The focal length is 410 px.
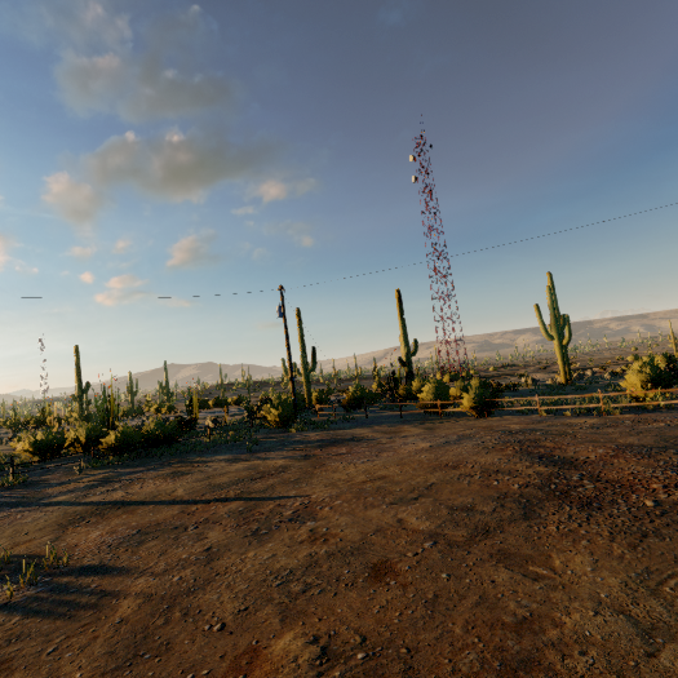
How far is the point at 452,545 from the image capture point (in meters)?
5.58

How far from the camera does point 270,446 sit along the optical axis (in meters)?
17.6

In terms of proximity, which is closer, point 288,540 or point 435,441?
point 288,540

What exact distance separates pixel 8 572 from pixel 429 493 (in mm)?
7259

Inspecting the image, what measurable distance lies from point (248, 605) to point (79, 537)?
5283 millimetres

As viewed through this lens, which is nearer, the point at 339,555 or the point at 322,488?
the point at 339,555

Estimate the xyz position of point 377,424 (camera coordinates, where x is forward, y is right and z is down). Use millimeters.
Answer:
(21386, 2022, 4544)

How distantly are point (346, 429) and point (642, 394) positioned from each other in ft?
43.4

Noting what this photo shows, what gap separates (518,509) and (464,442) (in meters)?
6.36

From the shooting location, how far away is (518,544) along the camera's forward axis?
211 inches

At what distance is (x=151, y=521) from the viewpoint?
8782 mm

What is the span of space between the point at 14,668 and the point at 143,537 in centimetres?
345

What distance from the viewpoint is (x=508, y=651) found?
3.43 meters

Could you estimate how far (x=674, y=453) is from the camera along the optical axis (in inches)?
328

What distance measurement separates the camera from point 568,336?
1377 inches

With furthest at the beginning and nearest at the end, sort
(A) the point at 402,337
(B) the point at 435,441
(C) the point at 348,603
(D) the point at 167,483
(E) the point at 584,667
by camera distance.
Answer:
1. (A) the point at 402,337
2. (B) the point at 435,441
3. (D) the point at 167,483
4. (C) the point at 348,603
5. (E) the point at 584,667

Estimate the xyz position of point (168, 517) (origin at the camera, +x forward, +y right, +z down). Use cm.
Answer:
(889, -364, 386)

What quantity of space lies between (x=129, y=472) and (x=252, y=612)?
1267 centimetres

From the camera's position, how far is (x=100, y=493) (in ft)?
39.6

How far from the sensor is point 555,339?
33285 mm

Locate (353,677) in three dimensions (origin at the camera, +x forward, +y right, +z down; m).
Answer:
(3.38, 0.12, 2.80)

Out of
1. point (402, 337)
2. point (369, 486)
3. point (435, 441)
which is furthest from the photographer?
point (402, 337)

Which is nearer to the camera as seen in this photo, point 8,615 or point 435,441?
point 8,615
